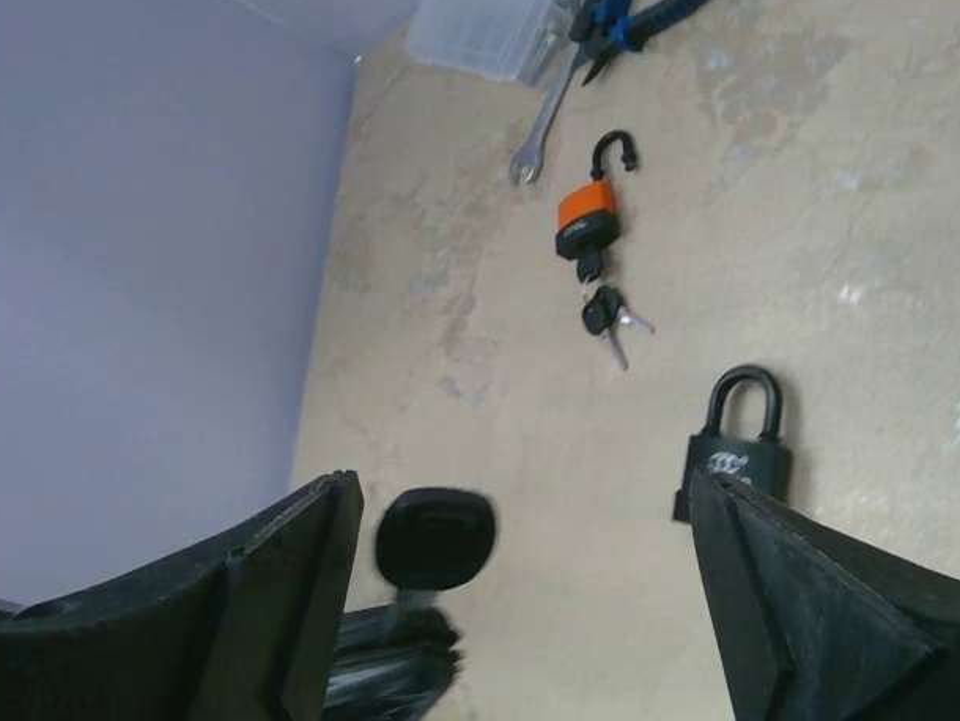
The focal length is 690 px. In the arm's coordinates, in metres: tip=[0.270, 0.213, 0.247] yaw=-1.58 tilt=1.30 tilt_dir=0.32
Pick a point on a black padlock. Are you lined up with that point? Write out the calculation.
Black padlock: at (751, 460)
Going straight down, the gripper lands at: (935, 530)
Error right in the image ≈ -0.069 m
Error up in the image ≈ 0.036 m
Image right, in the arm's axes = (cos(yaw), sin(yaw)) = (cos(-1.58), sin(-1.58)) = (-0.009, -1.000)
Image up, in the arm's axes = (-sin(yaw), cos(yaw)) = (1.000, -0.009)
Move = error right × image right + error up × image up = -0.069 × (-0.009, -1.000) + 0.036 × (1.000, -0.009) = (0.037, 0.069) m
Goal = tip + move = (0.270, 0.213) + (0.037, 0.069) = (0.307, 0.282) m
Distance to move = √(0.037² + 0.069²) = 0.078 m
Lined up (within 0.02 m)? 0.078 ≥ 0.02, so no
